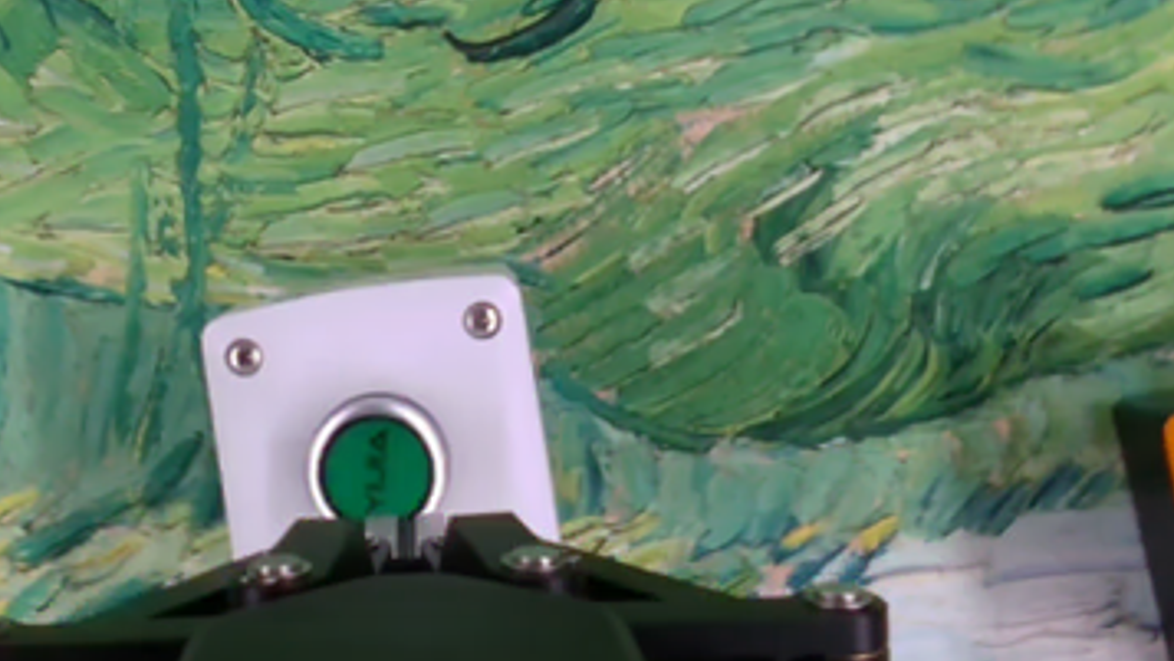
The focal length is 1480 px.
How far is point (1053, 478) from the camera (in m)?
0.385
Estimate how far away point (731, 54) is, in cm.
39.1
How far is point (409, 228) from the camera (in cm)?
39.4
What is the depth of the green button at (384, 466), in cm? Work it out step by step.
True span ≈ 2.3 cm
Endpoints: (320, 466), (432, 466)
Span in pixels = 432 - 320 = 112 px
Distance from the camera = focal length * true span / span in pixels = 1480 * 2.3 / 112 = 30.4 cm
